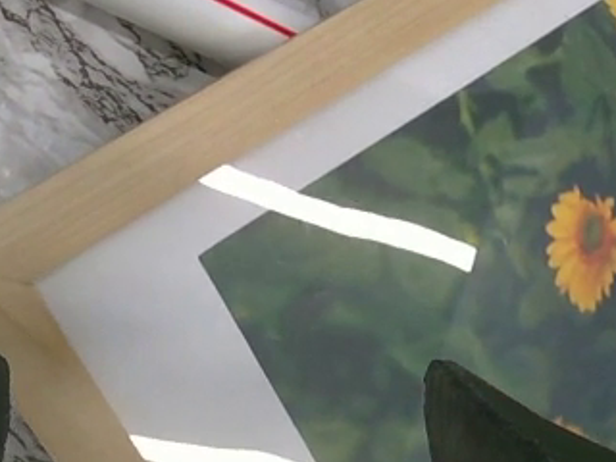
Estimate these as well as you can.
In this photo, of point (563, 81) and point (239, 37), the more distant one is point (563, 81).
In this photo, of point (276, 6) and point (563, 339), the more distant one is point (563, 339).
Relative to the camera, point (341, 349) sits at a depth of 24.6 cm.
